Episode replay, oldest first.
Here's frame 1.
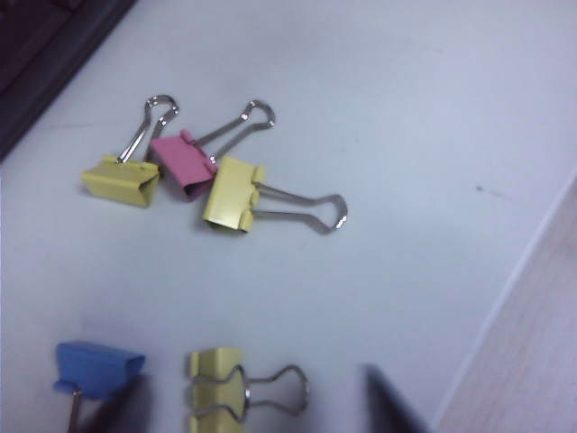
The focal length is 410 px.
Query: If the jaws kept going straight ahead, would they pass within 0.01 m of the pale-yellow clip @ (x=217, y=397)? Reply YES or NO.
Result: NO
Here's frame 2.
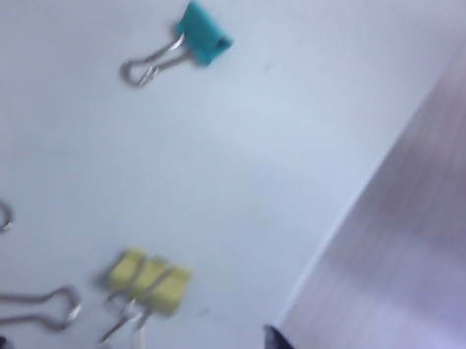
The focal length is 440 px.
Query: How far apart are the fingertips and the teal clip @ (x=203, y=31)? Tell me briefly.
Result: Close to 0.144 m.
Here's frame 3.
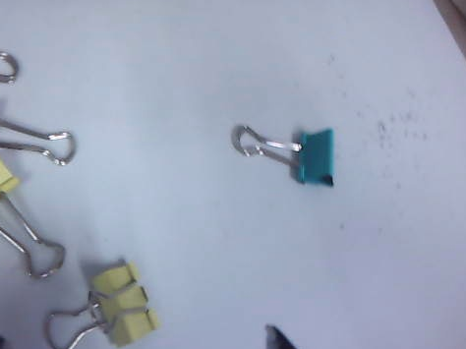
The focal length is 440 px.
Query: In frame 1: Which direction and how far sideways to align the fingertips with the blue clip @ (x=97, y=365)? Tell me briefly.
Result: 0.054 m to the left, approximately.
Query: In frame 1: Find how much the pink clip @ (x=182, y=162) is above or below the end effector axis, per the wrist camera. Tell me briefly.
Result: Go 0.024 m up.
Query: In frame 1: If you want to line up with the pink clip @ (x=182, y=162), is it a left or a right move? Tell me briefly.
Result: The pink clip @ (x=182, y=162)? left.
